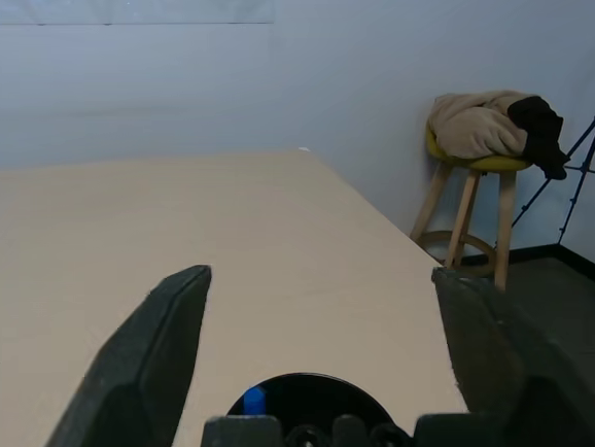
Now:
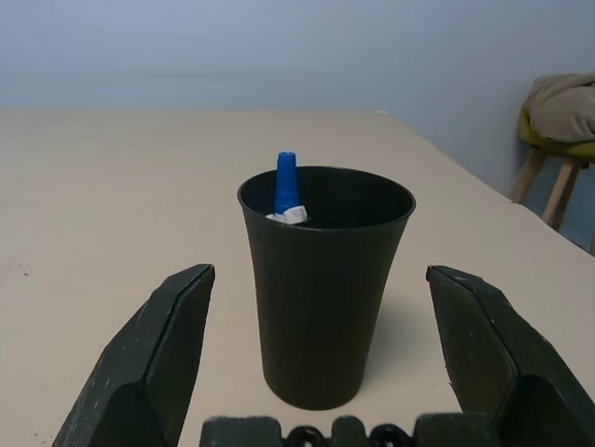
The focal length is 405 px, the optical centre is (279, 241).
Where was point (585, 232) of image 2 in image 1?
[488, 227]
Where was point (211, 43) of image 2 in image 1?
[119, 79]
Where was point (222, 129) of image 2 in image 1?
[147, 188]
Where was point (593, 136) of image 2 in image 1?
[490, 152]
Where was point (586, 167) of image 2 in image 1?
[485, 174]
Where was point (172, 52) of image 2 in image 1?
[76, 90]
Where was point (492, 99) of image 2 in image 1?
[400, 117]
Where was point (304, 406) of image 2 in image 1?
out of view
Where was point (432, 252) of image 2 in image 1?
[390, 350]
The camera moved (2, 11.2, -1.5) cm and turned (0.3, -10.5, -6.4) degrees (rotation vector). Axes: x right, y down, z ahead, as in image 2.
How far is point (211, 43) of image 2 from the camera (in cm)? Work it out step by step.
Same point in image 1: (119, 79)
Lens distortion: small
With the camera's turn undone = (119, 79) rotated by (-0.3, 10.5, 6.4) degrees = (218, 77)
Parallax in y = 77 - 43 = 34 px
Pixels from centre = 77 - 241 = -164 px
Depth = (focal length * move down - pixels from centre * move ahead) / parallax = (405 * 11.2 - (-164) * (-1.5)) / 34 = (4536 - 246) / 34 = 4290 / 34 = 126.2 cm
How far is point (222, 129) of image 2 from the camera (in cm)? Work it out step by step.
Same point in image 1: (147, 188)
Lens distortion: small
With the camera's turn undone = (147, 188) rotated by (-0.3, 10.5, 6.4) degrees = (231, 182)
Parallax in y = 182 - 129 = 53 px
Pixels from centre = 182 - 241 = -59 px
Depth = (focal length * move down - pixels from centre * move ahead) / parallax = (405 * 11.2 - (-59) * (-1.5)) / 53 = (4536 - 88.5) / 53 = 4447.5 / 53 = 83.9 cm
